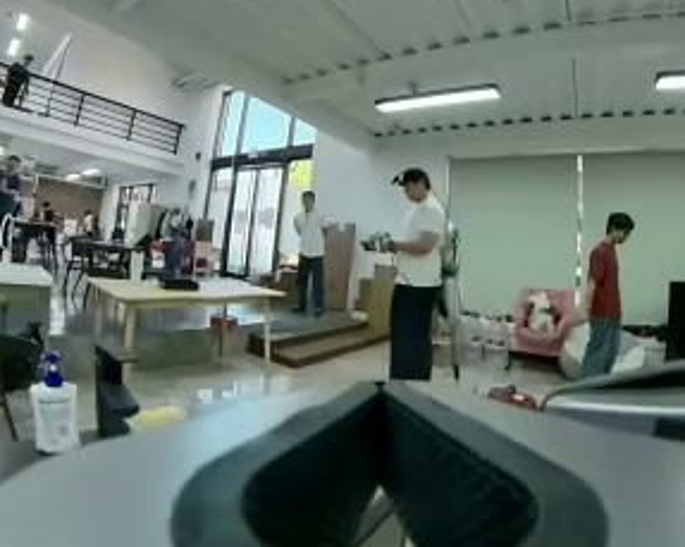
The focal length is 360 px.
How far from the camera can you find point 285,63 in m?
2.93

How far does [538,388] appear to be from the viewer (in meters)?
2.88

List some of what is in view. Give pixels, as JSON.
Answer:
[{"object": "soap bottle", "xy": [56, 409]}]

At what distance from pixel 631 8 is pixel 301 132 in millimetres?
4077

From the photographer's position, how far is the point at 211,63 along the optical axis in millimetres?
2652

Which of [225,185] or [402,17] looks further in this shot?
[225,185]

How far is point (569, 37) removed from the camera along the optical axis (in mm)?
1821

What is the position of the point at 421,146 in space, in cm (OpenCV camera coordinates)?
(99.7, -160.2, 430.4)

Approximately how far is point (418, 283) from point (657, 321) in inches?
115.59

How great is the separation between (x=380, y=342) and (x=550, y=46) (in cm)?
356.3

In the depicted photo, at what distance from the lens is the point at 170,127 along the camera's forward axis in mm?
4046

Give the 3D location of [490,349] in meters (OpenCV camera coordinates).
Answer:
(1.649, 0.901, 3.892)

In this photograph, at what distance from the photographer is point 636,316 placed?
10.486ft

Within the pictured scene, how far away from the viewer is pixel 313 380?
2993 mm

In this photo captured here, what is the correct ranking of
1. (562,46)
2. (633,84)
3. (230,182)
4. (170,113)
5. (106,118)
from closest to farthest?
(562,46), (633,84), (106,118), (170,113), (230,182)

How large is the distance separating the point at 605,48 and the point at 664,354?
2.80m

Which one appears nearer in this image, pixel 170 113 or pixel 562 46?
pixel 562 46

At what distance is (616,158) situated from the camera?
10.437ft
